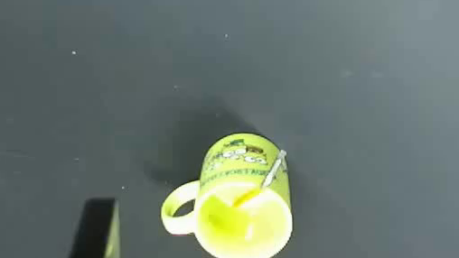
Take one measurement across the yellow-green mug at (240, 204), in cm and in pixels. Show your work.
True size ~ 10.0 cm
Endpoints: (201, 170), (285, 243)
Apparent size = sqrt((285 - 201)**2 + (243 - 170)**2) = 111 px
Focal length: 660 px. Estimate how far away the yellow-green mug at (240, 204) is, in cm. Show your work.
Distance from the camera = focal length * true size / apparent size = 660 * 10.0 / 111 = 59.5 cm
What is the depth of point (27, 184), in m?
0.704
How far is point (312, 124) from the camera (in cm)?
63.4
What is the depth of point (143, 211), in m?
0.704
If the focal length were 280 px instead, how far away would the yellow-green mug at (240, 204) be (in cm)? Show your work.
Distance from the camera = focal length * true size / apparent size = 280 * 10.0 / 111 = 25.2 cm
